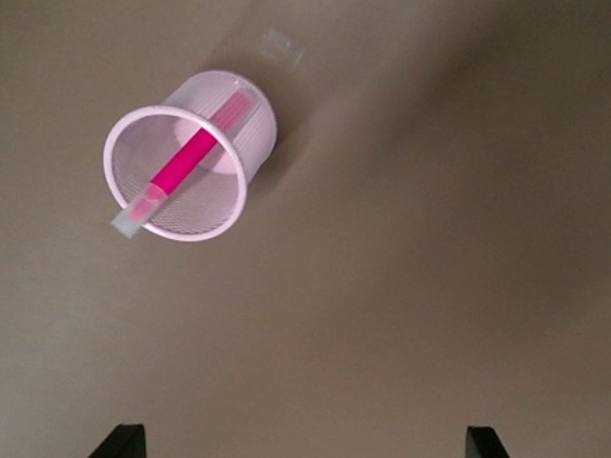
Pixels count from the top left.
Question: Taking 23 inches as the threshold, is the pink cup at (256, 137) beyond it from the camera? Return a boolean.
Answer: false

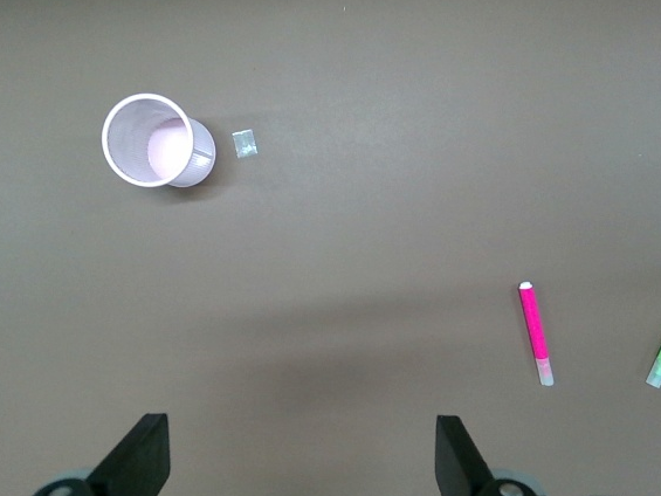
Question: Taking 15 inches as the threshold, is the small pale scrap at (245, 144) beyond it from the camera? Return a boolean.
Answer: true

